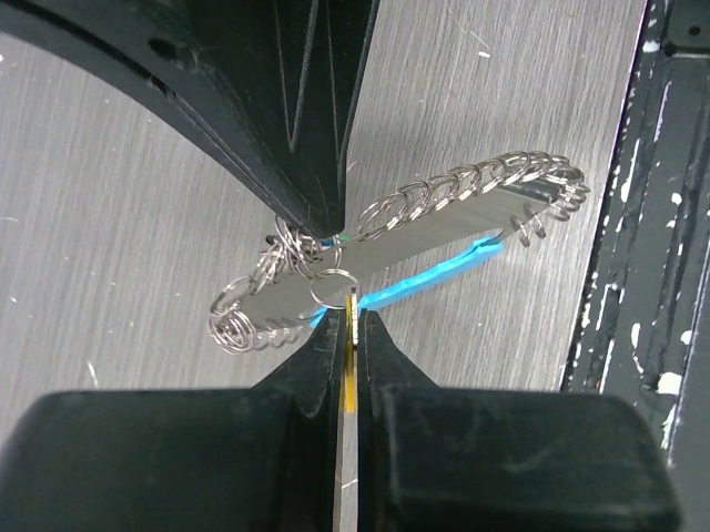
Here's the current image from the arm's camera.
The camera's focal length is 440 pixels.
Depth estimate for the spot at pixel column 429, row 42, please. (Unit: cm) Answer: It's 32.5 cm away.
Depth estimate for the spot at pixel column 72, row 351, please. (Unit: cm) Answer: It's 39.9 cm away.
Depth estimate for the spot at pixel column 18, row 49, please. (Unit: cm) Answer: It's 45.3 cm away.
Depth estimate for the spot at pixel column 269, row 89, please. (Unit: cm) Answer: It's 11.2 cm away.
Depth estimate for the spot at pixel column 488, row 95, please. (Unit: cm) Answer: It's 30.9 cm away.
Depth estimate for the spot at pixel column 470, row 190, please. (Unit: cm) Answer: It's 16.0 cm away.
